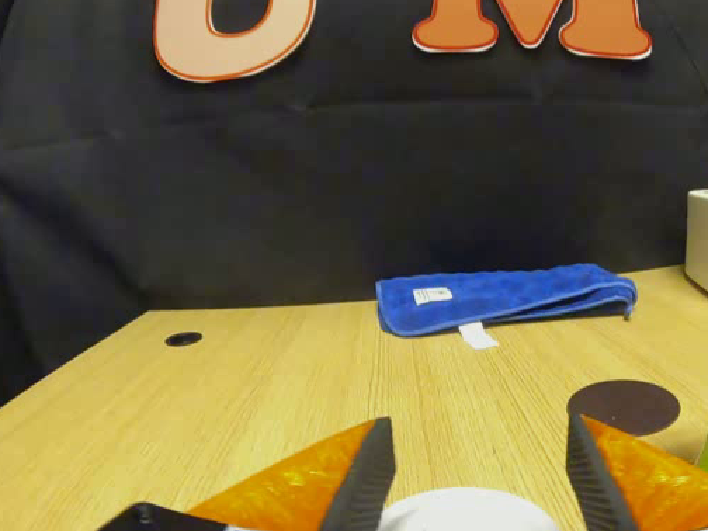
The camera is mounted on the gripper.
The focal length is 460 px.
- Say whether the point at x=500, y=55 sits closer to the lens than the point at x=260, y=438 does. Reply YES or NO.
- NO
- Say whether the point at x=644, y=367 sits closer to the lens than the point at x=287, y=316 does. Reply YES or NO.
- YES
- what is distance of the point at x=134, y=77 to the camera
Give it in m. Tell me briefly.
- 0.609 meters, roughly.
